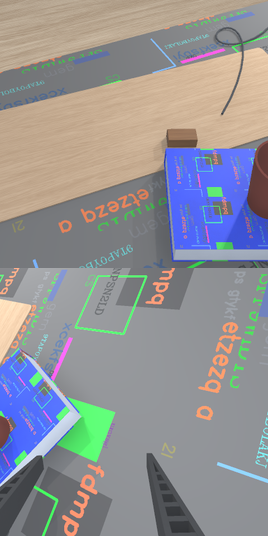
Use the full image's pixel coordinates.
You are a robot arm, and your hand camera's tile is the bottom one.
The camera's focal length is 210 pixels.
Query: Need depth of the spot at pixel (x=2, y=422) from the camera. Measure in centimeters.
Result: Close to 28.9 centimeters.
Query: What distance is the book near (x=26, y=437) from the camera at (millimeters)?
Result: 286 millimeters, roughly.
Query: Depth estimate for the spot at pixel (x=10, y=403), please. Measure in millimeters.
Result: The spot at pixel (x=10, y=403) sits about 315 millimeters away.
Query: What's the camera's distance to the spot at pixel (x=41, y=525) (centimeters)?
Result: Close to 28.2 centimeters.
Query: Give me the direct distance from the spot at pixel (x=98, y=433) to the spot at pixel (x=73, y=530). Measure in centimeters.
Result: Best guess: 12.5 centimeters.
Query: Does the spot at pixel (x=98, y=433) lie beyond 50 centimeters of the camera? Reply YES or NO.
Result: NO
